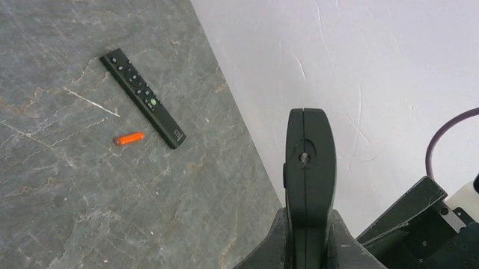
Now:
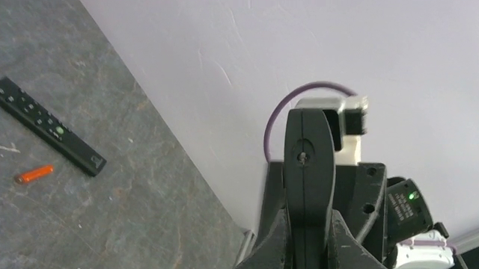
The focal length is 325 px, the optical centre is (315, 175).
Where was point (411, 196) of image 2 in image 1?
moved
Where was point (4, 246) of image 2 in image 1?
[99, 199]
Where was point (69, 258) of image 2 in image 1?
[145, 220]
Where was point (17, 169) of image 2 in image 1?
[116, 132]
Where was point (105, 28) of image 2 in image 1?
[199, 12]
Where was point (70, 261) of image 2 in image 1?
[146, 223]
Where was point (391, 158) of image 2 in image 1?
[454, 177]
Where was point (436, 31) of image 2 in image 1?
out of view
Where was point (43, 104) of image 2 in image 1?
[143, 76]
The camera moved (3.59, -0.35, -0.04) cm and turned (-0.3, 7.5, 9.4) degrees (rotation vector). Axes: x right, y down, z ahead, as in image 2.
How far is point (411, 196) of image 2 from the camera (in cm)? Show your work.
Match in image 1: it moved, so can't triangulate
Depth by eye ≈ 31.7 cm
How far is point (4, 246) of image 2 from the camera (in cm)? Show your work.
Match in image 1: (99, 199)
Lens distortion: small
Without the rotation = (99, 199) rotated by (0.3, -7.5, -9.4) degrees = (40, 242)
Disparity in x = 40 - 4 = 36 px
Pixels from centre = 40 - 315 = -275 px
Depth = (focal length · move right - pixels from centre · move ahead) / disparity = (325 · 3.59 - (-275) · (-0.04)) / 36 = (1166.75 - 11) / 36 = 1155.75 / 36 = 32.1 cm
